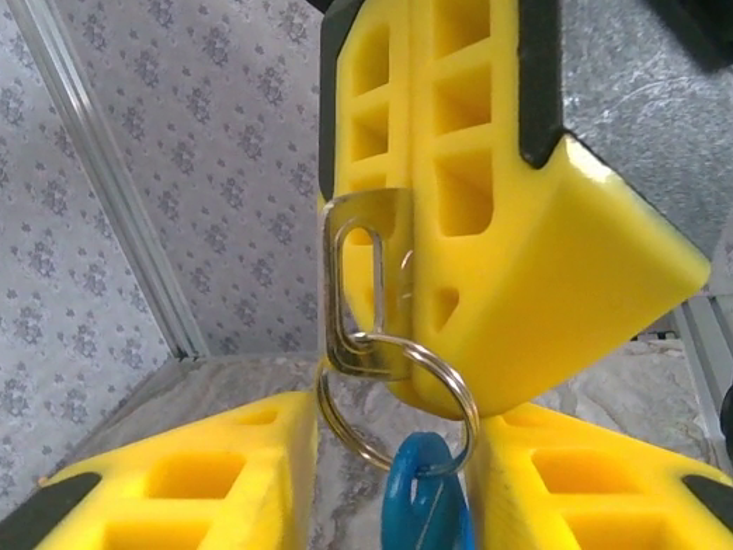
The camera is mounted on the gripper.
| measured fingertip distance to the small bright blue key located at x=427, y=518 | 1.6cm |
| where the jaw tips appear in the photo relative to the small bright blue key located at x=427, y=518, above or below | above |
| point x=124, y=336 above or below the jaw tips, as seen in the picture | above |
